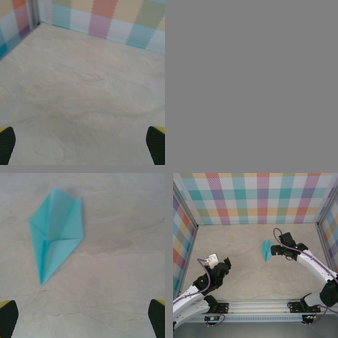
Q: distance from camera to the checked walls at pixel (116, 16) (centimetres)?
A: 53.4 cm
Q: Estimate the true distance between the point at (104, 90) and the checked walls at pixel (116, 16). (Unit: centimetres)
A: 32.3 cm
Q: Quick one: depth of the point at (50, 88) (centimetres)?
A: 37.6 cm
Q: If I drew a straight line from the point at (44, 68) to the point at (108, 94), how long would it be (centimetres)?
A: 21.2 cm
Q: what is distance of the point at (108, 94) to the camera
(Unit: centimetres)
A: 38.8 cm
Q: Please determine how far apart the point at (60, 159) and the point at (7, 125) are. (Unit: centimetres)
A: 13.8 cm
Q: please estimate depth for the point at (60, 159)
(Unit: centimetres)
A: 26.4 cm
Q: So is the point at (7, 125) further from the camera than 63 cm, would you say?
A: no
